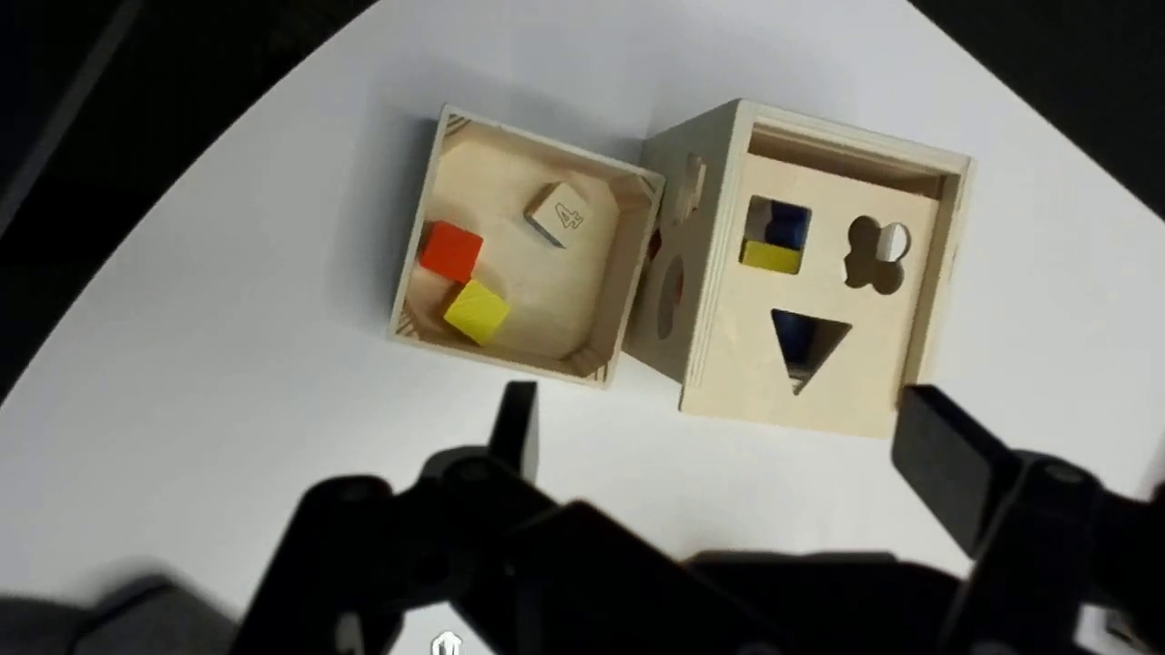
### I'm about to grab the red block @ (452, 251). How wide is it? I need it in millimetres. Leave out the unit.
32

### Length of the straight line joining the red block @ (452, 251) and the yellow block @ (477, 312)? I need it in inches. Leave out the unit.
1.6

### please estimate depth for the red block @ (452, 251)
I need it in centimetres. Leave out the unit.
40.0

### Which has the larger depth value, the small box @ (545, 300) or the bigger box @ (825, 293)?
small box

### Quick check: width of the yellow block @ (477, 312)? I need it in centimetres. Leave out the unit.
3.2

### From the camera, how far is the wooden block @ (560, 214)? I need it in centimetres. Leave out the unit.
41.2

